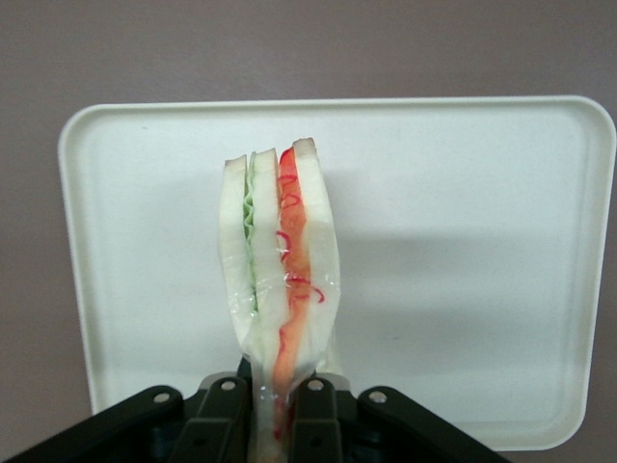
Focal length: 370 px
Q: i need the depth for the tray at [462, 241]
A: Roughly 27.4 centimeters
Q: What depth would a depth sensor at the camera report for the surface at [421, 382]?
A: Roughly 29.2 centimeters
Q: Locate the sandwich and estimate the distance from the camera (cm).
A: [281, 300], 13.3 centimeters
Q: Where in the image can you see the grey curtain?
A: No grey curtain visible
